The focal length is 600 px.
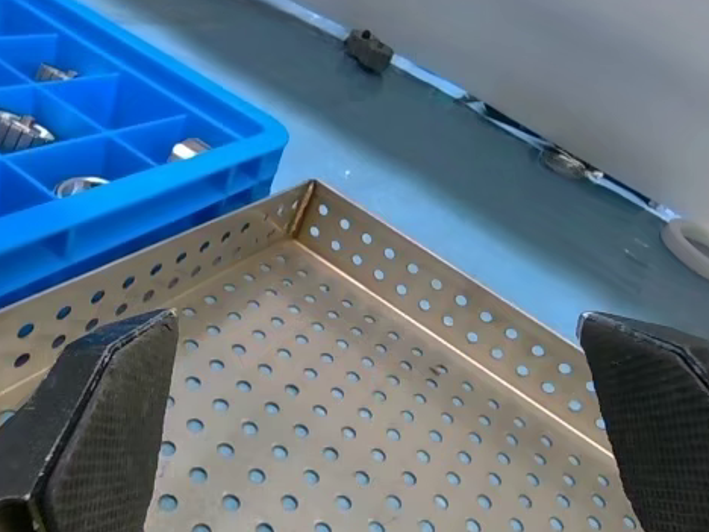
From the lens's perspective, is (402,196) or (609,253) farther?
(609,253)

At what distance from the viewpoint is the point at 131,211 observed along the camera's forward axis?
220mm

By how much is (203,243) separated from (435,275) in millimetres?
118

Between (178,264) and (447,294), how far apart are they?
0.443ft

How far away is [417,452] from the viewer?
0.249 metres

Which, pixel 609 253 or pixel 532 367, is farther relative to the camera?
pixel 609 253

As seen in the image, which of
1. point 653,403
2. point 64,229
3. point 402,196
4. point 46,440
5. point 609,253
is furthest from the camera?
point 609,253

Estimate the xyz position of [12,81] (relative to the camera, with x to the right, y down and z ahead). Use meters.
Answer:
(-0.172, -0.093, 0.289)

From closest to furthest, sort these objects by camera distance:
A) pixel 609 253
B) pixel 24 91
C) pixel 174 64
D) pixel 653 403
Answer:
pixel 653 403 < pixel 24 91 < pixel 174 64 < pixel 609 253

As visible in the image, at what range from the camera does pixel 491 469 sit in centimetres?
25.6

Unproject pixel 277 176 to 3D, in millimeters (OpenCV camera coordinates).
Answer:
(-49, -57, 380)

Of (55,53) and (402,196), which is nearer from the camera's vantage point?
(55,53)

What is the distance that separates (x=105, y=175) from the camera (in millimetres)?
278

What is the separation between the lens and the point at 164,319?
9.2 centimetres

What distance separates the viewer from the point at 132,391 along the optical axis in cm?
7.7

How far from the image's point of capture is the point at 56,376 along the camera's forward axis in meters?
0.070

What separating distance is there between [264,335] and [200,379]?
0.139 feet

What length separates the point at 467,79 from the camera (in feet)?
2.149

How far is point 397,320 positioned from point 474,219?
15.9cm

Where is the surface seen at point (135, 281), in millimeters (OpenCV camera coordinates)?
(-85, 6, 226)

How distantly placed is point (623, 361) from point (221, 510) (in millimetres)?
148

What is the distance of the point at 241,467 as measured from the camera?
209 mm
